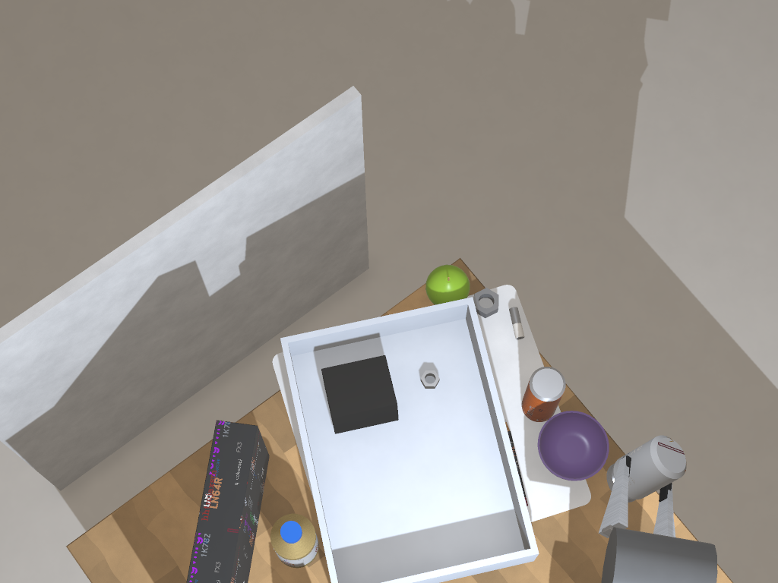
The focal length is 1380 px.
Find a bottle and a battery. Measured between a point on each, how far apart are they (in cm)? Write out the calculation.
Bottle: pixel (295, 540), depth ≈ 192.7 cm
Battery: pixel (517, 323), depth ≈ 215.8 cm
Difference in the image plane ≈ 44.7 cm
Depth difference = 215.8 - 192.7 = 23.1 cm
Distance = sqrt(difference in the image plane^2 + depth difference^2) = sqrt(44.7^2 + 23.1^2) = 50.3 cm
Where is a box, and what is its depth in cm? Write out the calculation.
Position in the image: (360, 394)
Edges: (327, 401), (393, 387)
Span in the image = sqrt((393 - 327)^2 + (401 - 387)^2) = 67 px
Physical span ≈ 10.0 cm
Distance from the camera = focal length * physical span / span in the image = 1380 * 10.0 / 67 = 206.0 cm
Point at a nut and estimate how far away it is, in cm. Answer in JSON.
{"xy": [489, 295], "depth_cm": 217.2}
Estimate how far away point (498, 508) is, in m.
2.074
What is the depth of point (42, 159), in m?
2.988
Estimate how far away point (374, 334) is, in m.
2.143
